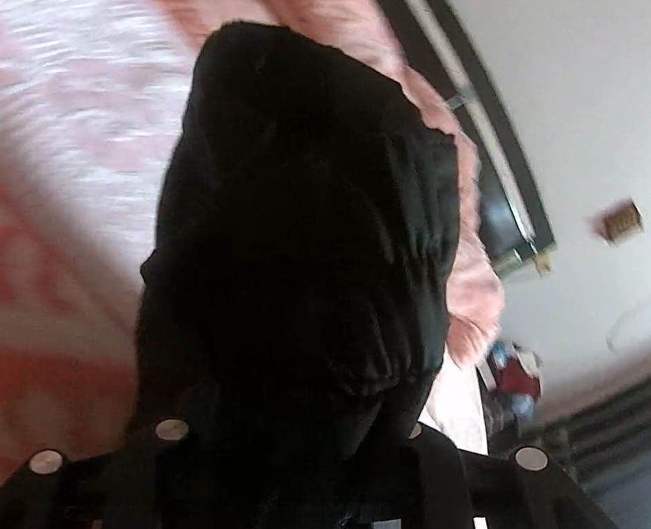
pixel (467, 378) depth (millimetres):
1298
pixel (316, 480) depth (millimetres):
81
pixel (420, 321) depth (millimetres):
93
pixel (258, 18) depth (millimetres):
867
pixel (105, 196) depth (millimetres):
273
